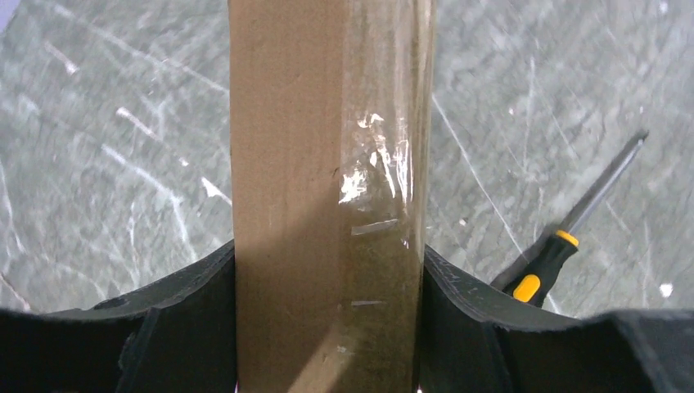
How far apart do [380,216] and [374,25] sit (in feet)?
0.169

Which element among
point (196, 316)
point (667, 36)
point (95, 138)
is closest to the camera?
point (196, 316)

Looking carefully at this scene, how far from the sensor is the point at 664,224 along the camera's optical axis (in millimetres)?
271

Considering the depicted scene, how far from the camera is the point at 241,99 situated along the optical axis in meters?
0.110

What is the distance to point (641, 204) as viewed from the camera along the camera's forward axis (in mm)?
273

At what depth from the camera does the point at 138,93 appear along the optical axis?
339mm

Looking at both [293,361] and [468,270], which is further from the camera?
[468,270]

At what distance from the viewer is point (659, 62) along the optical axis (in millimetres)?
271

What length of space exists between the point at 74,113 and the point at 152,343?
0.386 m

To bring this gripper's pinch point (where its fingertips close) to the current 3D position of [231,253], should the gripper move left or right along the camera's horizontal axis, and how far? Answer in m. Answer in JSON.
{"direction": "left", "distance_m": 0.031}

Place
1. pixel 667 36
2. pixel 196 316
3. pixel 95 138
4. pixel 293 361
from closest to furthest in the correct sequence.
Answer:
pixel 196 316
pixel 293 361
pixel 667 36
pixel 95 138

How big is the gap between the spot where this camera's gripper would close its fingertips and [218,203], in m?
0.211

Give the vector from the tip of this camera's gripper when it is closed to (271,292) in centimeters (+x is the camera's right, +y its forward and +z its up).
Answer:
(-1.7, -4.3, -1.1)

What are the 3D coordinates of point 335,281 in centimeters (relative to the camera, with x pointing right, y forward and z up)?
(-0.3, 10.1, -2.4)

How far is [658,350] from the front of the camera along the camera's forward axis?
33mm

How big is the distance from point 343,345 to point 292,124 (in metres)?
0.065

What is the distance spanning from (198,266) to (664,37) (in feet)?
1.193

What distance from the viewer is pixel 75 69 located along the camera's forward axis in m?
0.349

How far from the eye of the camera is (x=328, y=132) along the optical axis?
3.89 inches

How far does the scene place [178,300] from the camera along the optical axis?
78mm

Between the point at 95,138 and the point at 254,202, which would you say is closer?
the point at 254,202

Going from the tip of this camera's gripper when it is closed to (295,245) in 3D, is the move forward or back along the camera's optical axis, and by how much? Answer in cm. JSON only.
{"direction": "back", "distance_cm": 4.6}

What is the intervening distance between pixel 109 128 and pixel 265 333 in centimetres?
33.4

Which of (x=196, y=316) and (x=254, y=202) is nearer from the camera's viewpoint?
(x=196, y=316)

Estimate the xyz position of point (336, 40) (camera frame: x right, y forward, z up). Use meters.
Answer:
(-0.003, 0.096, 0.043)

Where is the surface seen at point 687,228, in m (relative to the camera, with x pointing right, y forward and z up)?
(0.262, 0.268, -0.022)

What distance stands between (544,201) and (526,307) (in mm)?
243
